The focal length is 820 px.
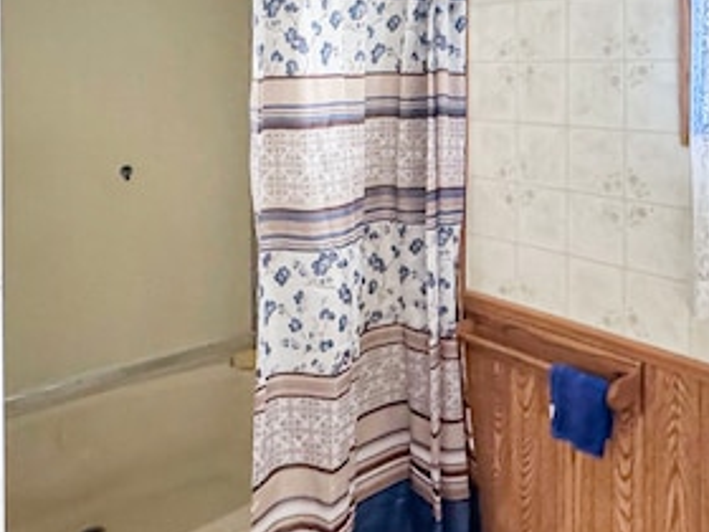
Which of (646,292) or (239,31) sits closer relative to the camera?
(646,292)

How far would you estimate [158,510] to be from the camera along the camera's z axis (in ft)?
9.18

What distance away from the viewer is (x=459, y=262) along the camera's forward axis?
92.4 inches

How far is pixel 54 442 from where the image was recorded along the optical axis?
2713mm

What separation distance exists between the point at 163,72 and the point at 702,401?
6.88 ft

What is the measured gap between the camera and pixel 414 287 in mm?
2297

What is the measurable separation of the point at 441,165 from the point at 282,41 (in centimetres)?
58

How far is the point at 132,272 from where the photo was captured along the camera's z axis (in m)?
2.95

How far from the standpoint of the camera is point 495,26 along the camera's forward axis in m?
2.16

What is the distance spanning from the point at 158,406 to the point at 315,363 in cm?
111

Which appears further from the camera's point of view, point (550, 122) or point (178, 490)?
point (178, 490)

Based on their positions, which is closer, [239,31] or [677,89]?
[677,89]

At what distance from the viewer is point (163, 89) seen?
2.94m

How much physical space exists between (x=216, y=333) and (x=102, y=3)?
1248 millimetres

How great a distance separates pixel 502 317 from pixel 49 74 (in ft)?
5.40

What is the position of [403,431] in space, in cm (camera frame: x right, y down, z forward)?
(15, 48, 236)

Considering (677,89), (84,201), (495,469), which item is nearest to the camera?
(677,89)

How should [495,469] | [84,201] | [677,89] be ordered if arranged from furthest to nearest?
[84,201], [495,469], [677,89]

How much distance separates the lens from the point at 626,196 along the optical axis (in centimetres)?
187

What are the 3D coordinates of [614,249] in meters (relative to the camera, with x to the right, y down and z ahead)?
(0.62, -0.04, 1.91)

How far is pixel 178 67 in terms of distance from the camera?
2.97m

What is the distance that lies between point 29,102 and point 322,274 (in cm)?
128

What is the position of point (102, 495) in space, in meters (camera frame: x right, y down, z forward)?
(-0.84, 0.77, 2.79)
